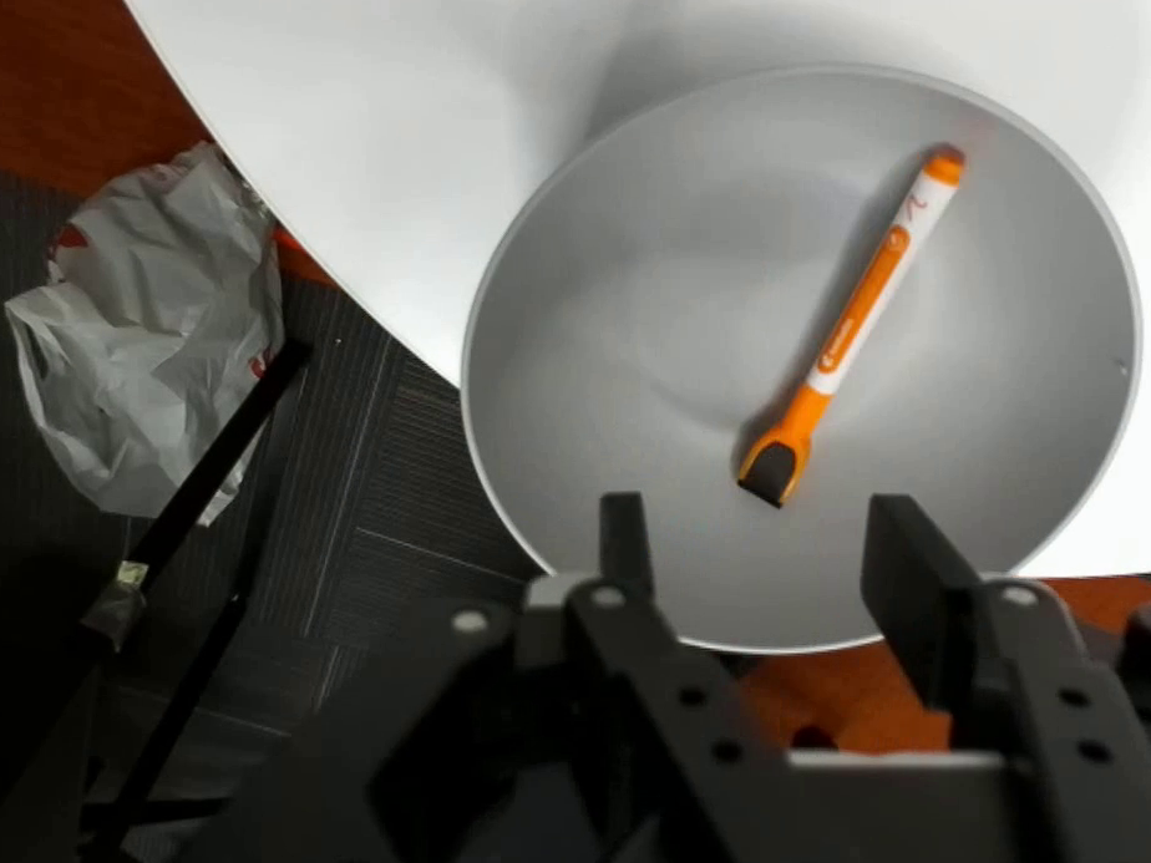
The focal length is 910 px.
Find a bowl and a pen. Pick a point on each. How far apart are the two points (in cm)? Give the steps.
Bowl: pixel (606, 310), depth ≈ 28.7 cm
Pen: pixel (857, 320), depth ≈ 27.8 cm
Difference in the image plane ≈ 7.7 cm
Depth difference = 28.7 - 27.8 = 0.9 cm
Distance = sqrt(difference in the image plane^2 + depth difference^2) = sqrt(7.7^2 + 0.9^2) = 7.8 cm
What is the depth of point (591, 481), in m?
0.29
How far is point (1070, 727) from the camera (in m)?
0.09
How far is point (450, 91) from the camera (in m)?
0.26
